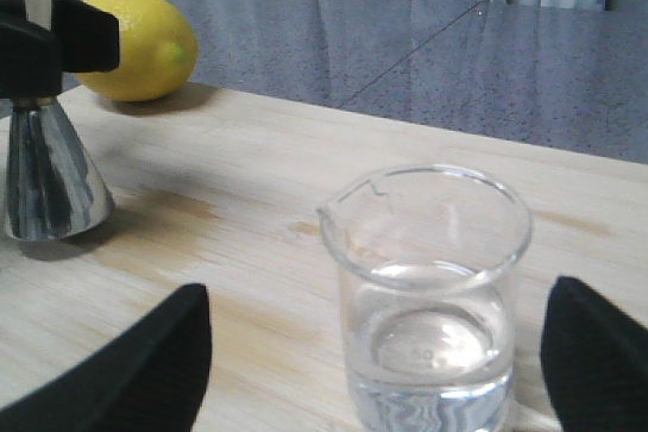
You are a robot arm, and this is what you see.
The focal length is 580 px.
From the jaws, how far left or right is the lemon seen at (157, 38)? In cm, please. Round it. Left: 12 centimeters
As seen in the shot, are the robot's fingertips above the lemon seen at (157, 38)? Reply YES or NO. NO
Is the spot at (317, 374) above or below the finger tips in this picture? Below
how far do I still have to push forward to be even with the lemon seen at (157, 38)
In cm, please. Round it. 23 centimeters
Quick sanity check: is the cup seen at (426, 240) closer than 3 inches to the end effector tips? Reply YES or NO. YES
